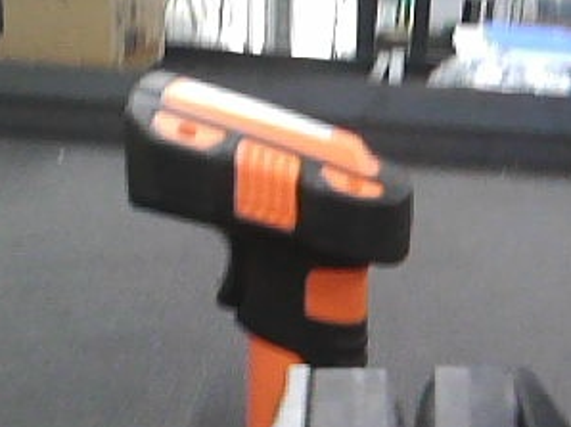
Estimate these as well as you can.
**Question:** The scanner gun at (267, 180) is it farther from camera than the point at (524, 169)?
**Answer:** No.

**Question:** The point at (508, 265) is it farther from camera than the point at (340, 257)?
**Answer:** Yes.

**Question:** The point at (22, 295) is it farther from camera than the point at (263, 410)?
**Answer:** Yes.

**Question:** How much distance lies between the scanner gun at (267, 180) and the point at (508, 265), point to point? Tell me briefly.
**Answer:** The estimated distance from the point at (508, 265) to the scanner gun at (267, 180) is 0.422 meters.

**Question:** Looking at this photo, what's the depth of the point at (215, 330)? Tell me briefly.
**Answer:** The distance between the lens and the point at (215, 330) is 0.582 meters.

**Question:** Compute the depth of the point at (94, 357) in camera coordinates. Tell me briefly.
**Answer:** The point at (94, 357) appears at a camera distance of 0.546 meters.

